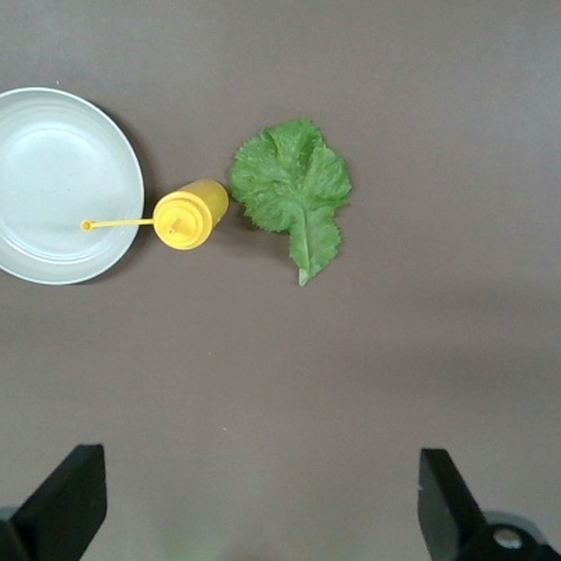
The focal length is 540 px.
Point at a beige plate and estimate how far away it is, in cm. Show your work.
Location: (43, 180)
Edges: (45, 87), (45, 284)
Span in the image = 284 − 87 = 197 px
True span ≈ 20.0 cm
Distance from the camera = focal length × true span ÷ span in the image = 540 × 20.0 ÷ 197 = 54.8 cm
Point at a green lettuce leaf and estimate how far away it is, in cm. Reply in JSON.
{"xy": [291, 186], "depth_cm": 55.4}
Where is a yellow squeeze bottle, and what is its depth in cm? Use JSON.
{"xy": [189, 215], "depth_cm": 41.9}
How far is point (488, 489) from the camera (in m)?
0.66
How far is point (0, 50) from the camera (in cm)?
53.2
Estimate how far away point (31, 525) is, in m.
0.11
